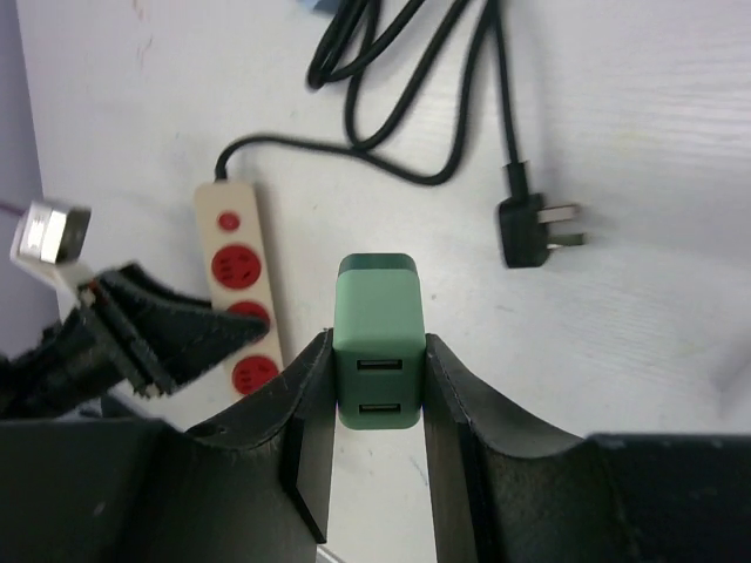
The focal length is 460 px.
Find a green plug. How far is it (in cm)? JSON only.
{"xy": [379, 327], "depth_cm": 13.1}
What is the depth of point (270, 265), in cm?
39.1
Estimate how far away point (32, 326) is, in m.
0.729
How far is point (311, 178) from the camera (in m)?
0.344
